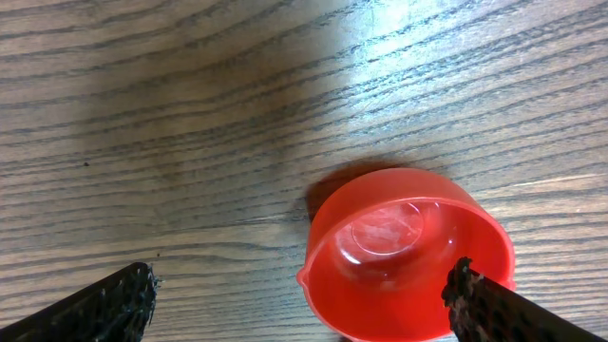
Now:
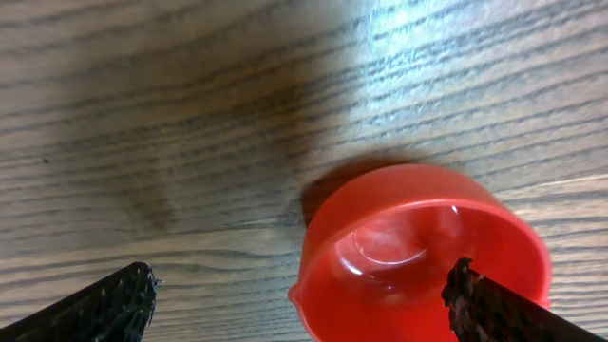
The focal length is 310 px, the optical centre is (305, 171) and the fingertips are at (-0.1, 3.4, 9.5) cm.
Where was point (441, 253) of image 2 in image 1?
[427, 245]
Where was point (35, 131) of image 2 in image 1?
[79, 139]
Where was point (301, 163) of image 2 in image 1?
[306, 167]
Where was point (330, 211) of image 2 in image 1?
[331, 207]
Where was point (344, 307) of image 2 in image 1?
[343, 292]
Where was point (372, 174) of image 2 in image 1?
[368, 176]
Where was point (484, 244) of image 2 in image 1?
[462, 238]
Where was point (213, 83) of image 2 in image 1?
[232, 98]
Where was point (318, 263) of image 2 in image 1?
[321, 253]
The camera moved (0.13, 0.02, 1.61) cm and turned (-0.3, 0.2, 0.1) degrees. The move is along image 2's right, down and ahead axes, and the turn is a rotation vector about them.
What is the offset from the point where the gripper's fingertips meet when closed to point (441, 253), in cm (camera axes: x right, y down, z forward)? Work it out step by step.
Match in image 1: (427, 245)
Lens distortion: small
Without the rotation = (427, 245) rotated by (0.3, -0.2, -0.1) degrees = (426, 243)
Disparity in x = 426 - 441 = -15 px
Pixels from centre = 426 - 305 = 121 px
Depth = (focal length × move right - pixels from centre × move ahead) / disparity = (310 × 0.13 - 121 × 1.61) / (-15) = (40.3 - 194.81) / (-15) = -154.51 / (-15) = 10.3 cm
Right of the camera = (x - centre x) × depth / focal length = (441 - 305) × 10.3 / 310 = 4.5 cm
Down from the camera = (y - centre y) × depth / focal length = (253 - 171) × 10.3 / 310 = 2.7 cm
From the fingertips = (right, down, depth) - fingertips = (4.5, 2.7, 10.3) - (-0.1, 3.4, 9.5) = (4.6, -0.7, 0.8) cm
Between the fingers? maybe
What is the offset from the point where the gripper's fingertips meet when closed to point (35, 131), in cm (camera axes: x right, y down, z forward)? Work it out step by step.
Match in image 1: (79, 139)
Lens distortion: small
Without the rotation = (79, 139) rotated by (0.3, -0.2, -0.1) degrees = (77, 138)
Disparity in x = 77 - 35 = 42 px
Pixels from centre = 77 - 305 = -228 px
Depth = (focal length × move right - pixels from centre × move ahead) / disparity = (310 × 0.13 - (-228) × 1.61) / 42 = (40.3 - (-367.08)) / 42 = 407.38 / 42 = 9.7 cm
Right of the camera = (x - centre x) × depth / focal length = (35 - 305) × 9.7 / 310 = -8.4 cm
Down from the camera = (y - centre y) × depth / focal length = (131 - 171) × 9.7 / 310 = -1.3 cm
From the fingertips = (right, down, depth) - fingertips = (-8.4, -1.3, 9.7) - (-0.1, 3.4, 9.5) = (-8.3, -4.7, 0.2) cm
Between the fingers? no
